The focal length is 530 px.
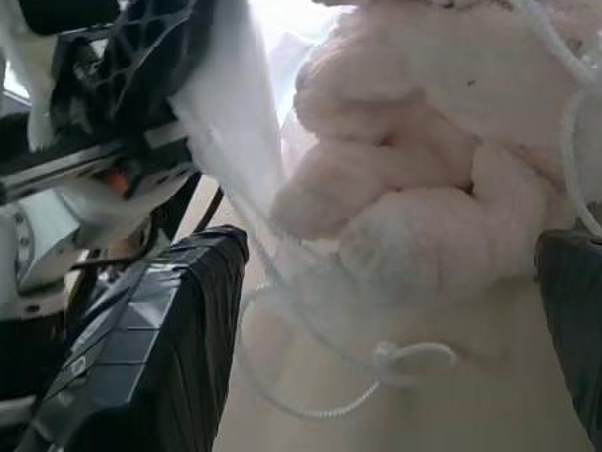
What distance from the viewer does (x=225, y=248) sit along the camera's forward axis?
92mm

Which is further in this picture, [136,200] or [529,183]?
[136,200]

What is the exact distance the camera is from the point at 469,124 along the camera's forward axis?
0.406 ft

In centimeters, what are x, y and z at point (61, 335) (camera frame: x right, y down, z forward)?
(-11.8, 5.4, 27.0)

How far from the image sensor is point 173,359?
0.205ft

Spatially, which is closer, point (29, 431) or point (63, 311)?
point (29, 431)

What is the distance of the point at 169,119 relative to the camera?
0.568 feet

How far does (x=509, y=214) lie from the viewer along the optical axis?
12.5 centimetres

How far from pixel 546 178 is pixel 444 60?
1.52 inches

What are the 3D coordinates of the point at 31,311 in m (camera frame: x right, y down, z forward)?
(-0.128, 0.040, 0.260)

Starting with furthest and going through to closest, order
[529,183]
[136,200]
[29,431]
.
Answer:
1. [136,200]
2. [529,183]
3. [29,431]

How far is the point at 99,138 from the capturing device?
168 millimetres

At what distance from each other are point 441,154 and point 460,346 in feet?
0.207

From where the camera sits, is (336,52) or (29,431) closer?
(29,431)

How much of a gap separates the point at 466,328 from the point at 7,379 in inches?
8.55

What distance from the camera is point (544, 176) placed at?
0.125 meters

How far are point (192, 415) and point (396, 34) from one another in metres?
0.095

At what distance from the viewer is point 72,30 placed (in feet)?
0.633

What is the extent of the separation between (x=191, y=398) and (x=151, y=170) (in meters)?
0.124

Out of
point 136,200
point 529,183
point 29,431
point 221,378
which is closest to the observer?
point 29,431

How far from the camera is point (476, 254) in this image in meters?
0.124

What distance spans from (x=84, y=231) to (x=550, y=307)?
0.710 feet

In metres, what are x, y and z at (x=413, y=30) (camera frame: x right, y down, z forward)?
(0.026, -0.046, 0.120)
